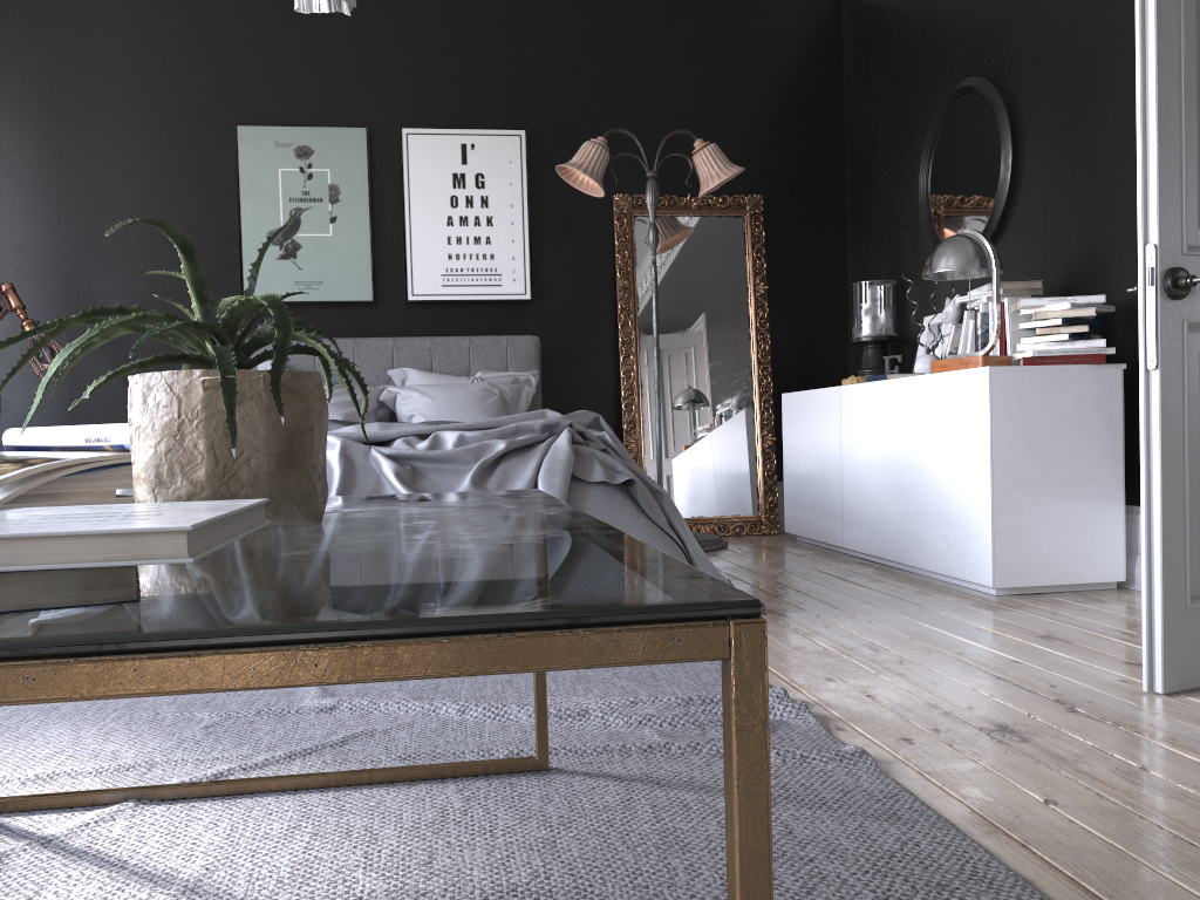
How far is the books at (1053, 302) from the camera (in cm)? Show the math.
Opposite edges: (1014, 305), (1105, 301)
Actual size ≈ 36.2 cm
Size in the image = √((1105 - 1014)² + (305 - 301)²) = 91 px
Focal length ≈ 1040 px
Distance from the camera = focal length · actual size / size in the image = 1040 · 36.2 / 91 = 413.7 cm
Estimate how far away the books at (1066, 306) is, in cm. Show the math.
Opposite edges: (1021, 314), (1113, 305)
Actual size ≈ 36.6 cm
Size in the image = √((1113 - 1021)² + (314 - 305)²) = 92 px
Distance from the camera = focal length · actual size / size in the image = 1040 · 36.6 / 92 = 413.7 cm
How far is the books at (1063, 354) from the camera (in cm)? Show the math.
Opposite edges: (1013, 355), (1113, 354)
Actual size ≈ 39.7 cm
Size in the image = √((1113 - 1013)² + (355 - 354)²) = 100 px
Distance from the camera = focal length · actual size / size in the image = 1040 · 39.7 / 100 = 412.9 cm
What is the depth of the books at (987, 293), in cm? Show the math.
Opposite edges: (955, 297), (1042, 287)
Actual size ≈ 38.6 cm
Size in the image = √((1042 - 955)² + (297 - 287)²) = 88 px
Distance from the camera = focal length · actual size / size in the image = 1040 · 38.6 / 88 = 456.2 cm
